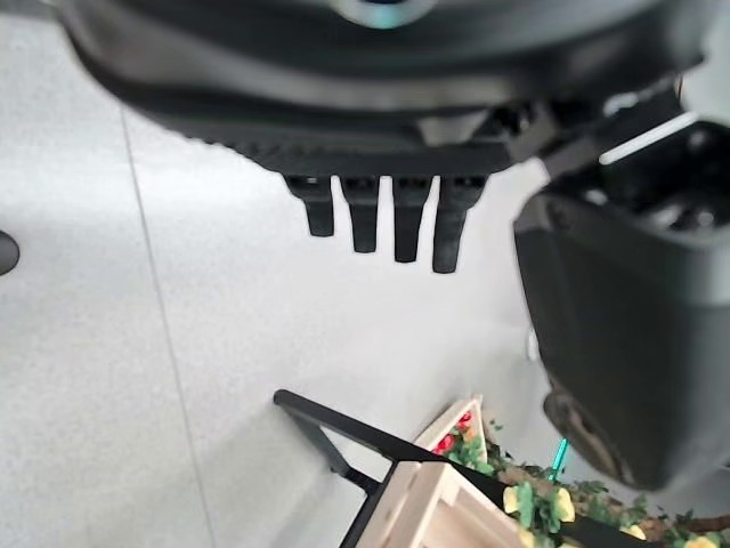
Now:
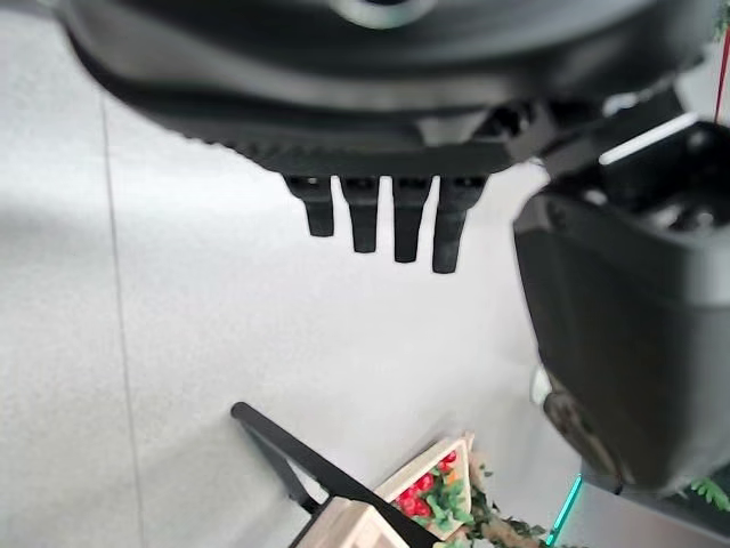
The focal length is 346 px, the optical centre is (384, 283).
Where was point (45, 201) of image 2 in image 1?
[79, 214]
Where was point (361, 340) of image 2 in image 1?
[378, 319]
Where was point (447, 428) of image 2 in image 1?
[458, 391]
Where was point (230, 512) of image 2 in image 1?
[282, 491]
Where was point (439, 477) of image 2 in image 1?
[459, 436]
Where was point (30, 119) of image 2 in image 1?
[51, 130]
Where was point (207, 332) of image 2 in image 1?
[243, 328]
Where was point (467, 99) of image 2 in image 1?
on the gripper
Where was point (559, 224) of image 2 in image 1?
on the gripper
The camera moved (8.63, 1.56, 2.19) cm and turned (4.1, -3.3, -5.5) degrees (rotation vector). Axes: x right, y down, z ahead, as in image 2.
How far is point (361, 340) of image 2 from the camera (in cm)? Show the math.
Same point in image 1: (378, 319)
Lens distortion: small
Without the rotation = (378, 319) rotated by (-4.1, 3.3, 5.5) degrees = (393, 344)
Shift in x = 393 - 361 = 32 px
Pixels from centre = 393 - 384 = 9 px
Depth = (focal length · move right - pixels from centre · move ahead) / shift = (346 · 8.63 - 9 · 2.19) / 32 = (2985.98 - 19.71) / 32 = 2966.27 / 32 = 92.7 cm
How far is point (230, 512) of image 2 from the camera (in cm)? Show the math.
Same point in image 1: (282, 491)
Lens distortion: small
Without the rotation = (282, 491) rotated by (-4.1, 3.3, 5.5) degrees = (278, 512)
Shift in x = 278 - 230 = 48 px
Pixels from centre = 278 - 384 = -106 px
Depth = (focal length · move right - pixels from centre · move ahead) / shift = (346 · 8.63 - (-106) · 2.19) / 48 = (2985.98 - (-232.14)) / 48 = 3218.12 / 48 = 67.0 cm
